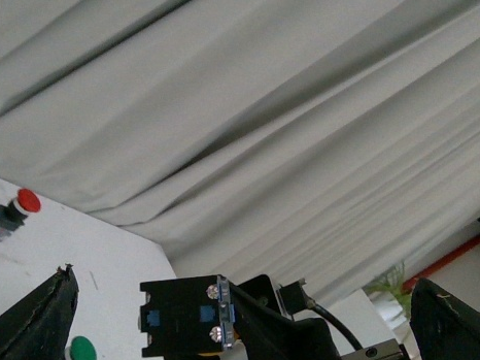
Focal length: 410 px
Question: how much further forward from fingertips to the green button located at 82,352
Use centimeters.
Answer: About 23cm, forward only.

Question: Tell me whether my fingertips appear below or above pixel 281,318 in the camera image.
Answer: The fingertips appear above pixel 281,318 in the camera image.

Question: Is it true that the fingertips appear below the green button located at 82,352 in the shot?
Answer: No.

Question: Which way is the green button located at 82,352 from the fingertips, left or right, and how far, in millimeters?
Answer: Approximately 141mm left.

